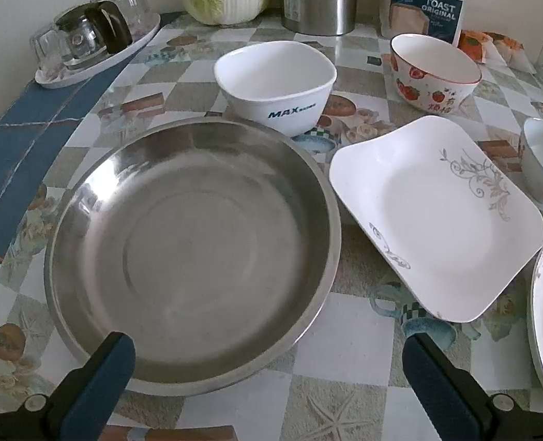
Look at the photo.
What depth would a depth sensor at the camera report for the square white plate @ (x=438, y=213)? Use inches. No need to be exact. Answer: 10 inches
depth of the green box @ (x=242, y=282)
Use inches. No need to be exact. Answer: I don't see a green box.
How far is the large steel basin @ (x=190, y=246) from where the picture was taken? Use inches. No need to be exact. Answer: 10 inches
